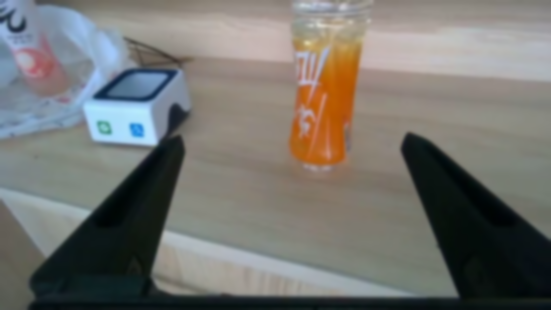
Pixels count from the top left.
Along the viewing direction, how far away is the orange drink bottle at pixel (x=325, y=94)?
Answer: 25 centimeters
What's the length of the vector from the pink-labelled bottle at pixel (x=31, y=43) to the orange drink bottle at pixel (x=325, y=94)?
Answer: 53 centimeters
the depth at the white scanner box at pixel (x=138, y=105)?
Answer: 34 centimeters
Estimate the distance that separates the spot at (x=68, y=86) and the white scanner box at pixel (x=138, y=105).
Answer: 32 centimeters
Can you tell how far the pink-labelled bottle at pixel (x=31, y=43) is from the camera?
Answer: 48 centimeters
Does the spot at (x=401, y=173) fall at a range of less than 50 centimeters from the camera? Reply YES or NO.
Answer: YES
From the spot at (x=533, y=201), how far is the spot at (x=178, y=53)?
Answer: 75 centimeters
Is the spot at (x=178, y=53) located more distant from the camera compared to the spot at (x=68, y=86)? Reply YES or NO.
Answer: YES
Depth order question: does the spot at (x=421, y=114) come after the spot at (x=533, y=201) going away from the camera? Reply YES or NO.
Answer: YES
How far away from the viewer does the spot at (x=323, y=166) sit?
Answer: 30 centimeters
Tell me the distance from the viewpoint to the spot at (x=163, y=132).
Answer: 37 centimeters
